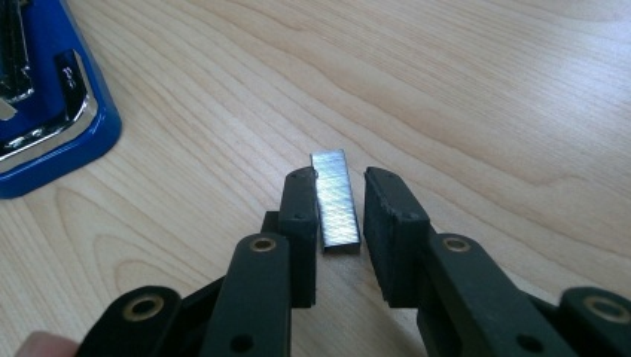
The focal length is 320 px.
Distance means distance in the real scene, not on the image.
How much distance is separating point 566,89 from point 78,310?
0.672 ft

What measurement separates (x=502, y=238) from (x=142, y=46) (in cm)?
18.7

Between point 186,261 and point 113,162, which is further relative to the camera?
point 113,162

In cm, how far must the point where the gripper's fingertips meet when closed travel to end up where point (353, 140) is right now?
3.0

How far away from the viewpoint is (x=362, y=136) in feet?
0.433

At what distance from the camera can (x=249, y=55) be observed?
0.159 m

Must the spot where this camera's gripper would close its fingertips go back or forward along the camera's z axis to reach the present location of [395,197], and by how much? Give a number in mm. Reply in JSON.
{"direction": "back", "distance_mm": 33}

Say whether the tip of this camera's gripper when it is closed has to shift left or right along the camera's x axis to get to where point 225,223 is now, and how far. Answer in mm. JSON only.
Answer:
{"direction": "left", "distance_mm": 42}

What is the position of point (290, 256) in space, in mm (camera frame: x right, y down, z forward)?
(-5, 17, 72)

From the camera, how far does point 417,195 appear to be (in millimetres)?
118

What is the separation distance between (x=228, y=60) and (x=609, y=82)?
169 mm

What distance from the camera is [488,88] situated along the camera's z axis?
0.456 feet

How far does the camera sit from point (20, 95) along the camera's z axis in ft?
0.390

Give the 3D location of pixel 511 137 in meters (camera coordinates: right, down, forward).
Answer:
(0.077, -0.016, 0.127)

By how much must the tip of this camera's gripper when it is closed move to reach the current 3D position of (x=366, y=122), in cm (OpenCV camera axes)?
(1.3, -3.0, 2.2)

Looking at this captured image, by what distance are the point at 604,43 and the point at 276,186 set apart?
0.162 m

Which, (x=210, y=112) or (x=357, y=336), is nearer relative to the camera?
(x=357, y=336)

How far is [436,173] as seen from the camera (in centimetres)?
12.2

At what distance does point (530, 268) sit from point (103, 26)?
23.1 cm

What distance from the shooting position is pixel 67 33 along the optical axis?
0.515 ft

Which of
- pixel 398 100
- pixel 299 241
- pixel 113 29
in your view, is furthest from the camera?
pixel 113 29

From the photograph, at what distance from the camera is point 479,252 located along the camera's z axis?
0.065m

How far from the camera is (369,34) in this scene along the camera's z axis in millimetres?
160

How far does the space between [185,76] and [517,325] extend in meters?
0.159

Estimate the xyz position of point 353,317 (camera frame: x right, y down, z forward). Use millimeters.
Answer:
(12, 43, 100)

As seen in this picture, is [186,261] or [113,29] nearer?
[186,261]

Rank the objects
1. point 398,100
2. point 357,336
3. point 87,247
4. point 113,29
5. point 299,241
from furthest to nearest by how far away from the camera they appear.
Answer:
1. point 113,29
2. point 398,100
3. point 87,247
4. point 357,336
5. point 299,241
